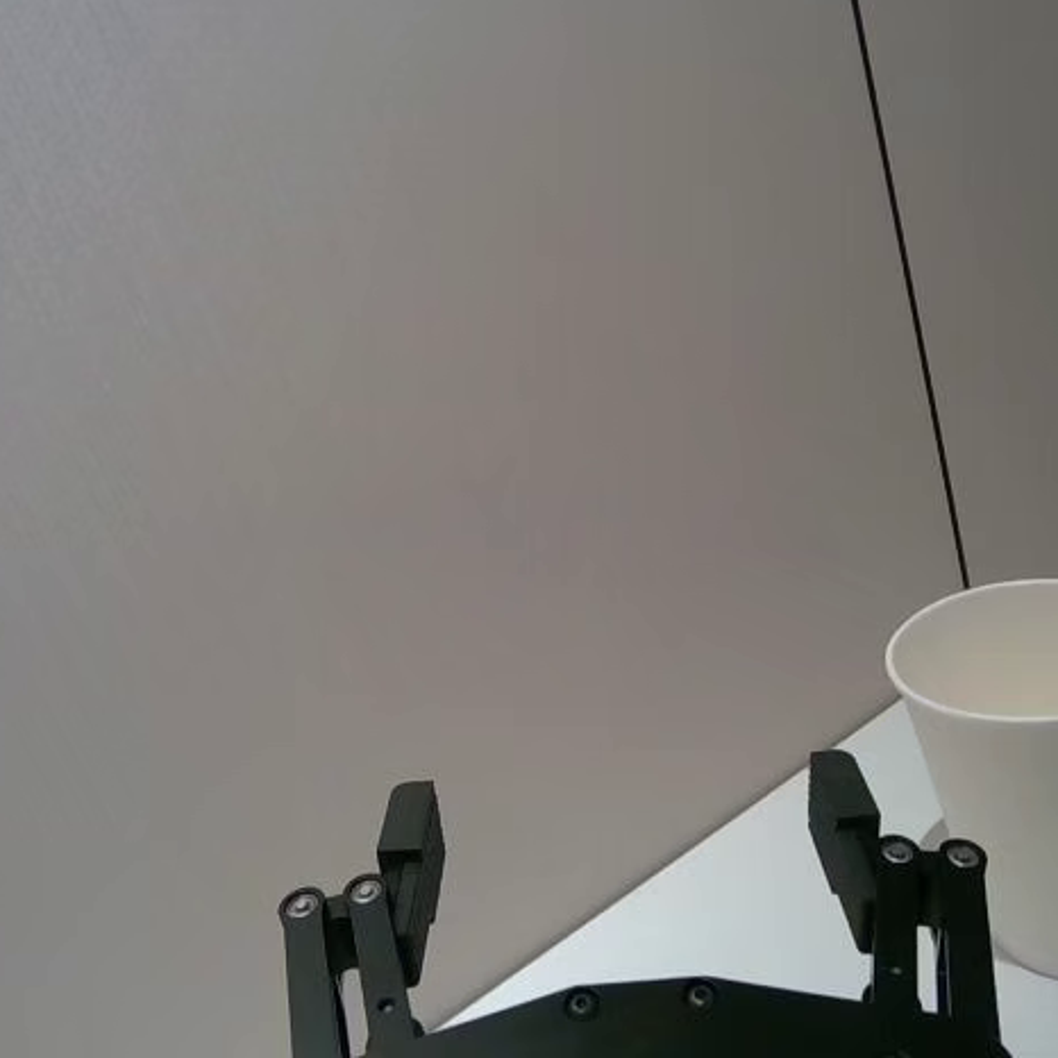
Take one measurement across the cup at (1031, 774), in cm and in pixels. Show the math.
Physical span ≈ 13.3 cm
Endpoints: (1021, 963), (1042, 580)
Apparent span = √((1042 - 1021)² + (963 - 580)²) = 384 px
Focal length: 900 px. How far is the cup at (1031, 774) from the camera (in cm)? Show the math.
Distance from the camera = focal length · physical span / apparent span = 900 · 13.3 / 384 = 31.2 cm
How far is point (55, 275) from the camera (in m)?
0.265
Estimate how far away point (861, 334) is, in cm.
43.3
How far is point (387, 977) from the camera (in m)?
0.139
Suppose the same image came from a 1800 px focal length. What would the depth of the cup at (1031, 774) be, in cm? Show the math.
Distance from the camera = focal length · physical span / apparent span = 1800 · 13.3 / 384 = 62.3 cm
